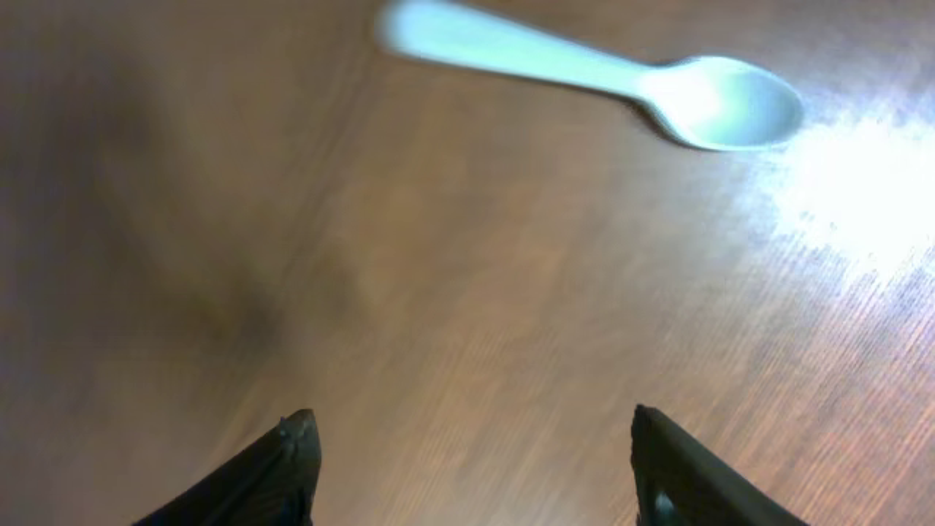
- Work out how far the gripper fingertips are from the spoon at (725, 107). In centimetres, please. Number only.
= 16.7
